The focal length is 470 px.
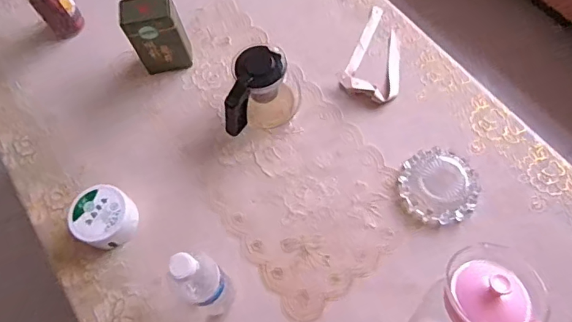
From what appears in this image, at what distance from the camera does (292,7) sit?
95.1cm

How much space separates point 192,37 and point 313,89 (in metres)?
0.279

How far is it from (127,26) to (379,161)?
0.484 metres

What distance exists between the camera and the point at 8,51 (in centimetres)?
95.8

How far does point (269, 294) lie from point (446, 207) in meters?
0.309

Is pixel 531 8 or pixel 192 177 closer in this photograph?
pixel 192 177

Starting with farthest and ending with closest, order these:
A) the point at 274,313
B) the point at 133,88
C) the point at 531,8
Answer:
the point at 531,8 > the point at 133,88 > the point at 274,313

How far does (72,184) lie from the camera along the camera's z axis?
83.1 centimetres

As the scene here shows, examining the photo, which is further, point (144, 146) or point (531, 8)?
point (531, 8)

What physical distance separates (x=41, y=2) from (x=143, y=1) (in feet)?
0.732

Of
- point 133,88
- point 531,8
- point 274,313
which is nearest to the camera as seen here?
point 274,313

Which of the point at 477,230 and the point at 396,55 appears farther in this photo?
the point at 396,55

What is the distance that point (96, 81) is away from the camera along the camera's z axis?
36.48 inches

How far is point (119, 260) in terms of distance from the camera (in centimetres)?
76.1

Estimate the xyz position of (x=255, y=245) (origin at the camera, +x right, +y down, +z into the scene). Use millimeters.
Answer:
(-49, 135, 764)

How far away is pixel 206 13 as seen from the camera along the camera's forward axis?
972mm

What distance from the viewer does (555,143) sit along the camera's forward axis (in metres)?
1.303

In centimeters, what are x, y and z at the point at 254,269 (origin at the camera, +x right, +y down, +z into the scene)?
(-4.9, 16.9, 74.4)

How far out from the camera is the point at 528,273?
711 mm

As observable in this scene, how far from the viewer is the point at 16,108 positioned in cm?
90.1

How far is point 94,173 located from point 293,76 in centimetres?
39.5

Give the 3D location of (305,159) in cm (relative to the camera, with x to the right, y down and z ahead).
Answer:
(3.3, -0.2, 81.3)

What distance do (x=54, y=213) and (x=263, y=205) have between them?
349 mm
